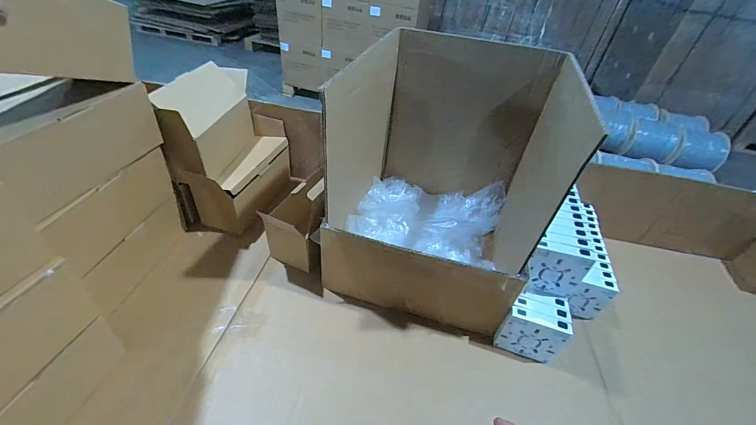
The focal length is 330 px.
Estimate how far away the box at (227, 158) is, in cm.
66.7
